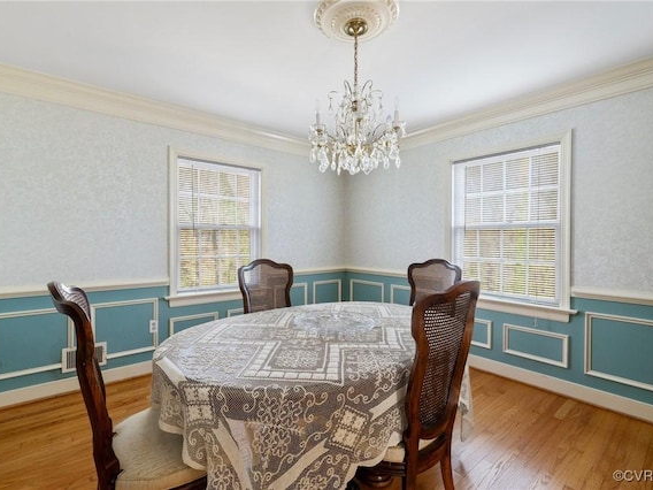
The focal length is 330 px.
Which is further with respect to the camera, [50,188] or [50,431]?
[50,188]

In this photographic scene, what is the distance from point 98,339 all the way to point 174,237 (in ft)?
3.60

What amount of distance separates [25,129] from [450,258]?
3.94 meters

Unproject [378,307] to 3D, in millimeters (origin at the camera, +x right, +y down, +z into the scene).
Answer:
(388, 468, 2501)

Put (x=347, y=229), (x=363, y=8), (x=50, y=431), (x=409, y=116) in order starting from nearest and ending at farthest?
(x=363, y=8)
(x=50, y=431)
(x=409, y=116)
(x=347, y=229)

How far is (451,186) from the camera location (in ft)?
11.8

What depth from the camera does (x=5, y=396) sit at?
2.44 metres

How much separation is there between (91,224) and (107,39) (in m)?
1.47

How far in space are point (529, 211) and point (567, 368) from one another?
137 cm

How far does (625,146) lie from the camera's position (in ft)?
8.31

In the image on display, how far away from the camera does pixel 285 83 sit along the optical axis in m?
2.67

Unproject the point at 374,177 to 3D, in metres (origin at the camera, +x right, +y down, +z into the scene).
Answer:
(0.62, -0.88, 4.36)

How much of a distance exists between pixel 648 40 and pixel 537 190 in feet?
3.93

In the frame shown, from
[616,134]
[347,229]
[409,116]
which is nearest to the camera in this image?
[616,134]

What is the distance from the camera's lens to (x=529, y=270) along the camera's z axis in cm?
312

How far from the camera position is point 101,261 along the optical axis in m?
2.84

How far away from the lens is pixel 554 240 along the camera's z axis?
295 centimetres

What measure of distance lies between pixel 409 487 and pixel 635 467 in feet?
5.19

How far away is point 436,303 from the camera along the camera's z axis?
1.24 m

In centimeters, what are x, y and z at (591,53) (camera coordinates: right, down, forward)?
(179, -129, 230)

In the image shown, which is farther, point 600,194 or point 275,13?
point 600,194

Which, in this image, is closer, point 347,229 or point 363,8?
point 363,8

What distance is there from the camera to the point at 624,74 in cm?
249
